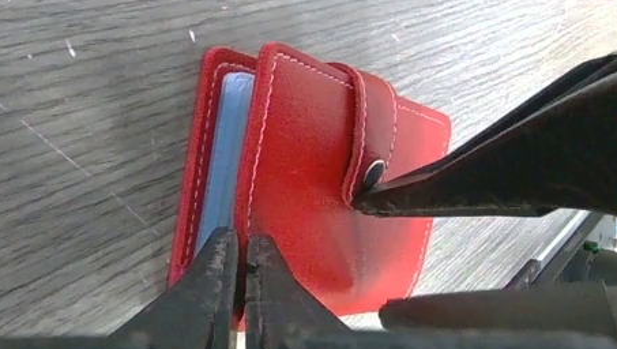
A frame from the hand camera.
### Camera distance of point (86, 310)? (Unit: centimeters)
13.3 cm.

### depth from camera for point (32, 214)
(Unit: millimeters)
119 mm.

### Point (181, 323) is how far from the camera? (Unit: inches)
3.4 in.

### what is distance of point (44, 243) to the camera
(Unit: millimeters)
122 mm.

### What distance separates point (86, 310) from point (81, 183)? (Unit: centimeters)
3.0 cm.

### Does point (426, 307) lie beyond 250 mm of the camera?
No.

